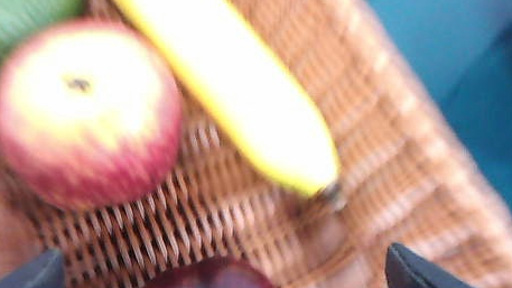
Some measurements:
**If I rotate the picture 270 degrees clockwise, is the gripper above or below the red-yellow apple?**
above

**Is it false that the red-yellow apple sits left of the photo's centre?**
no

**If the image were spun half a turn in its own plane, would the banana lie to the right or left of the green fruit seen at (x=3, y=8)?**
left

**Mirror this picture across its vertical midline: is the green fruit seen at (x=3, y=8) now right or left of centre?**
right

